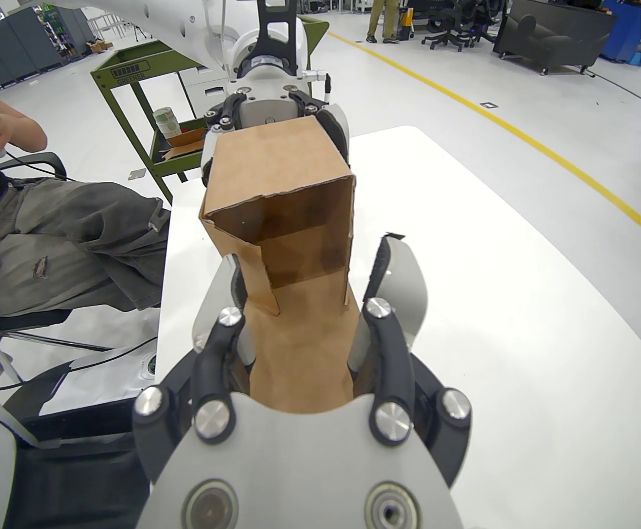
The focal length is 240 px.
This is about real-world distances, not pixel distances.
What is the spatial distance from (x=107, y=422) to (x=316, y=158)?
2.524 feet

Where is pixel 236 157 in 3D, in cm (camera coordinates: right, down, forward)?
(-4.5, -6.2, 15.0)

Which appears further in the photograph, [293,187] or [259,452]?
[293,187]

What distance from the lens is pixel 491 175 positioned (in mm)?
1353

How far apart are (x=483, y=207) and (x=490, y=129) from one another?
1.838m

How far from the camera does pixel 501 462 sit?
0.682 feet

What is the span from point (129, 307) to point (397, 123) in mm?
2011

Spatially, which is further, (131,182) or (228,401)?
(131,182)

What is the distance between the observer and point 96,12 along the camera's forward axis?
3.967 meters

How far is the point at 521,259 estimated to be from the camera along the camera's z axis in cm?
33.2

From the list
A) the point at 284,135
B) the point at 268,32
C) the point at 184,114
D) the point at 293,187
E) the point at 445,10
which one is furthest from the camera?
the point at 445,10

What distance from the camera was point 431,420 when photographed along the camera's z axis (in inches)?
2.53

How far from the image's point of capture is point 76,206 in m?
0.459

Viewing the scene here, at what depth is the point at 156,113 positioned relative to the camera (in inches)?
36.70

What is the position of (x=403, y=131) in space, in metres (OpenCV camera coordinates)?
(0.230, -0.299, 0.557)

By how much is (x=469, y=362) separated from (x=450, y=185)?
0.320 meters

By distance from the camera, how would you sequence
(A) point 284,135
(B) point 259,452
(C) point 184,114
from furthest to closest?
1. (C) point 184,114
2. (A) point 284,135
3. (B) point 259,452

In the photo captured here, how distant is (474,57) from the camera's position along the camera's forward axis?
2647 mm

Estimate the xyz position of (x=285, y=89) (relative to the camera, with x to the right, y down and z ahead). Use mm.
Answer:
(-19, -144, 201)

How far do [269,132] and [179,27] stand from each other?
9.11 inches

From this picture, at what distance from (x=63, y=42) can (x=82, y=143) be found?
13.605 feet

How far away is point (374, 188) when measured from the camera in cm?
45.6

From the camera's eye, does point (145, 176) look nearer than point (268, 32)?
No
